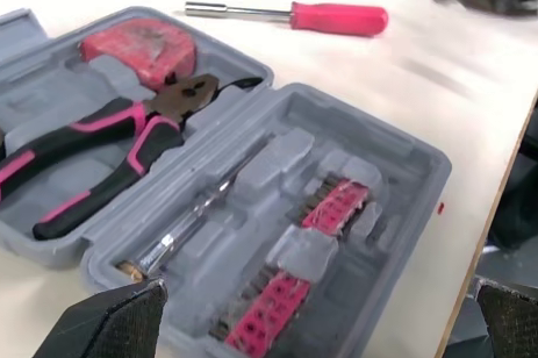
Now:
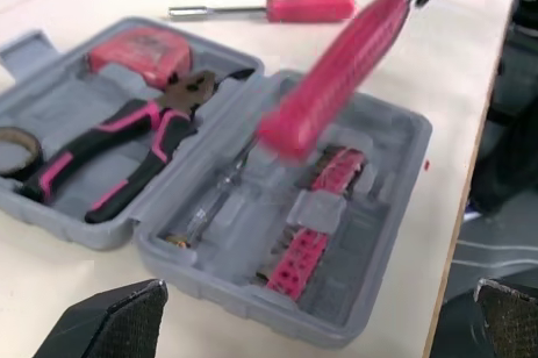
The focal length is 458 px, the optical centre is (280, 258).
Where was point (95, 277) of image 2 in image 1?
[38, 300]
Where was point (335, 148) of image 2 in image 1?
[337, 179]
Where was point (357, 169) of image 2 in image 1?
[358, 206]
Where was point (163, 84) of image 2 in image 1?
[158, 84]
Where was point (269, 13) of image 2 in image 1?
[292, 19]
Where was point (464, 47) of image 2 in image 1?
[501, 78]
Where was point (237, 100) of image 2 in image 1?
[236, 112]
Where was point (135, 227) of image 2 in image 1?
[86, 249]
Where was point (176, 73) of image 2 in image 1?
[174, 74]
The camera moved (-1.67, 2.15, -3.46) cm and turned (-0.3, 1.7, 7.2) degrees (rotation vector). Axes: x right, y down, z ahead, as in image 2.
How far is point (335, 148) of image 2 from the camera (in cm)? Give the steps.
Match in image 1: (337, 179)
Lens distortion: small
Without the rotation = (337, 179) rotated by (0.3, -1.7, -7.2) degrees = (313, 171)
Parallax in y = 171 − 148 = 23 px
Pixels from centre = 171 − 258 = -87 px
Depth = (focal length × move down − pixels from centre × move ahead) ÷ parallax = (458 × 2.15 − (-87) × (-3.46)) ÷ 23 = (984.7 − 301.02) ÷ 23 = 683.68 ÷ 23 = 29.7 cm
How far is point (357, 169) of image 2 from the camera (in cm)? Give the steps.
Match in image 1: (358, 206)
Lens distortion: small
Without the rotation = (358, 206) rotated by (0.3, -1.7, -7.2) degrees = (337, 195)
Parallax in y = 195 − 169 = 26 px
Pixels from centre = 195 − 258 = -63 px
Depth = (focal length × move down − pixels from centre × move ahead) ÷ parallax = (458 × 2.15 − (-63) × (-3.46)) ÷ 26 = (984.7 − 217.98) ÷ 26 = 766.72 ÷ 26 = 29.5 cm
